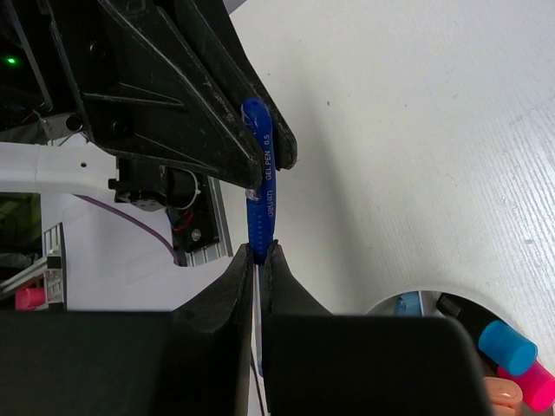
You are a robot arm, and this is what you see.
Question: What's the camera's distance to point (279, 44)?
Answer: 20.2 inches

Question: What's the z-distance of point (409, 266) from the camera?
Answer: 14.7 inches

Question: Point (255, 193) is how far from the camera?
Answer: 4.9 inches

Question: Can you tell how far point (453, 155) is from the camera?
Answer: 14.3 inches

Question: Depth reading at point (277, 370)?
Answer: 1.2 inches

